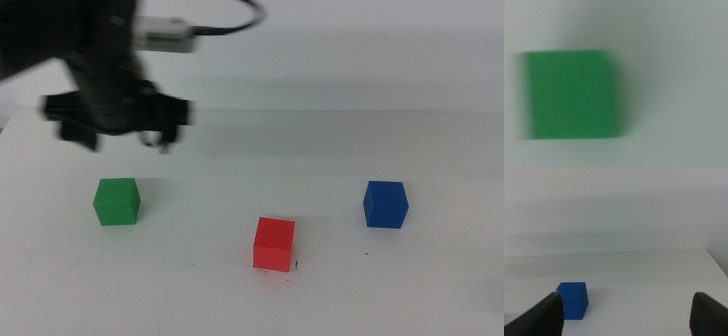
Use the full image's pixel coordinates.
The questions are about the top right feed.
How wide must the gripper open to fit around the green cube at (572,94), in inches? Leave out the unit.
1.9
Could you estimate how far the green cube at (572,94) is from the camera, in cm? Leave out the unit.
24.0
